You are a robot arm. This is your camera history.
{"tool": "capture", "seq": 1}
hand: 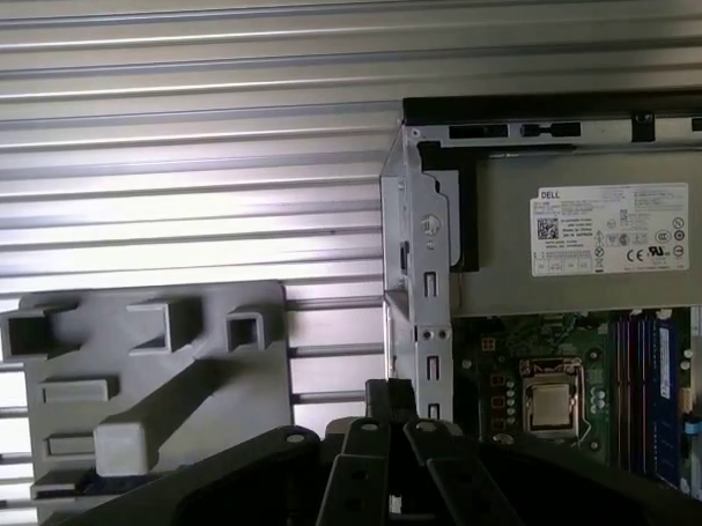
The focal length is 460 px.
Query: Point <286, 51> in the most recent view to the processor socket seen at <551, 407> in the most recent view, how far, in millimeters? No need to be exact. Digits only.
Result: 356
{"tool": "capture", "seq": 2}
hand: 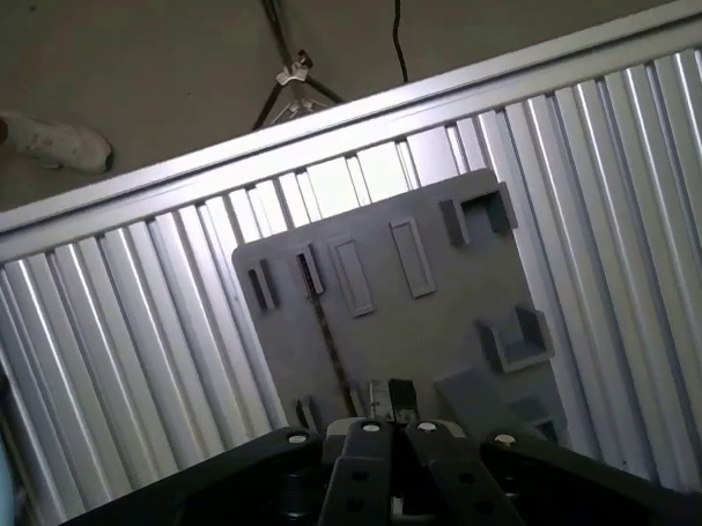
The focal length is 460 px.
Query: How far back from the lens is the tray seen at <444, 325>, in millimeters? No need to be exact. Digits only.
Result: 344
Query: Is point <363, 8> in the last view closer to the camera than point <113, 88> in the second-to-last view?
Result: No.
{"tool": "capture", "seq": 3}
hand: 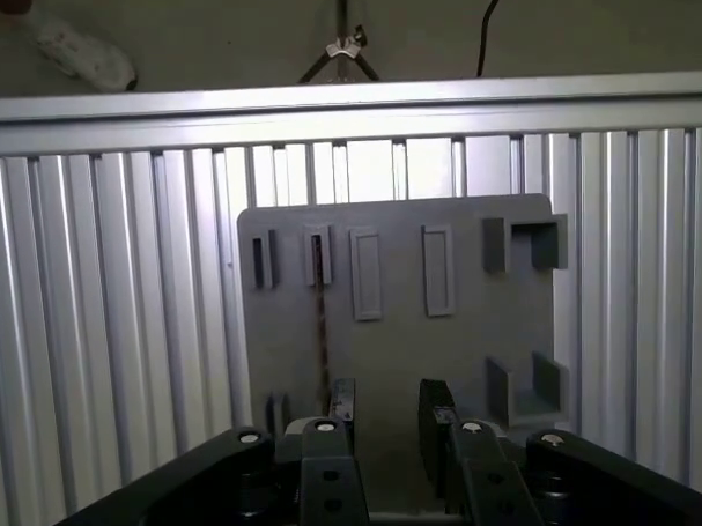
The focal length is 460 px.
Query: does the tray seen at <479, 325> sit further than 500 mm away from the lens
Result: No.
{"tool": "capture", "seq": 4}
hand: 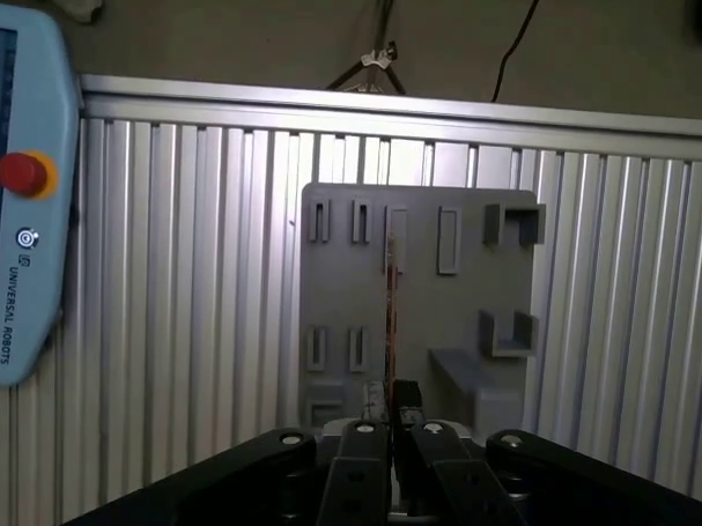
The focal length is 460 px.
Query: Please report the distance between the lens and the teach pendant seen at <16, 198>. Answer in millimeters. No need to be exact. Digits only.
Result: 352
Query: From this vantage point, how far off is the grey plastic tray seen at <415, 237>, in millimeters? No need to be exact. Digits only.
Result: 399
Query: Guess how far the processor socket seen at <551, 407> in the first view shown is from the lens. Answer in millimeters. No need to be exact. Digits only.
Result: 362
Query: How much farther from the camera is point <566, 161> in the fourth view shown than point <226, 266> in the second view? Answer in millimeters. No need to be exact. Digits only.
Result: 61
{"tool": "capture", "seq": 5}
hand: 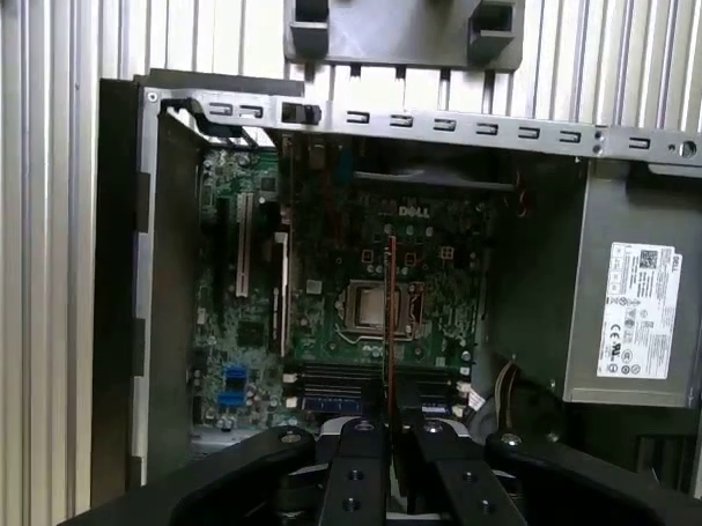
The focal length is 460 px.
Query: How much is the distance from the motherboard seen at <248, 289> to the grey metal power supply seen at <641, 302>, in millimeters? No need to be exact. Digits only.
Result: 280
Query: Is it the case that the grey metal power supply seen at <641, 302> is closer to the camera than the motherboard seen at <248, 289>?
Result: Yes.
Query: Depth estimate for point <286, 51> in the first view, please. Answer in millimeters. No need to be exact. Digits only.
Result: 367
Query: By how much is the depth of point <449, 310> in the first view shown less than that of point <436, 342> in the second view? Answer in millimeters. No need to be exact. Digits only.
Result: 139
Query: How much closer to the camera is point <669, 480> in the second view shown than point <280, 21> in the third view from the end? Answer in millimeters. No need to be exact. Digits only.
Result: 680
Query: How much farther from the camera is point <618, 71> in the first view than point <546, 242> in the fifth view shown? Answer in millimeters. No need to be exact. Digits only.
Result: 66
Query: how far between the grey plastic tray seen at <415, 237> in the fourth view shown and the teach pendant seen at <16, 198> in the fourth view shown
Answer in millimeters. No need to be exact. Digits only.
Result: 320
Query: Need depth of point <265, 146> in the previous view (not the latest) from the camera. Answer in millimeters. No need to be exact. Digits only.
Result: 398
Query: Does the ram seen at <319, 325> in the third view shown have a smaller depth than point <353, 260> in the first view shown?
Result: Yes.
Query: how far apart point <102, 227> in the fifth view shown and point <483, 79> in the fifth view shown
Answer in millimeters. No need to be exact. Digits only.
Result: 327
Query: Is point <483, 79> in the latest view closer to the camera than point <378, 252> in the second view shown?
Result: No.
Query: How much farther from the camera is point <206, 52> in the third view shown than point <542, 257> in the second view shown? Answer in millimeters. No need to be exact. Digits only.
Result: 691
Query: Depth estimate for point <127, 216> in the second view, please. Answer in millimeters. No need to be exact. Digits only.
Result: 342
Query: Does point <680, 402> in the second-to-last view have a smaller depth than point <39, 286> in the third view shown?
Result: No.
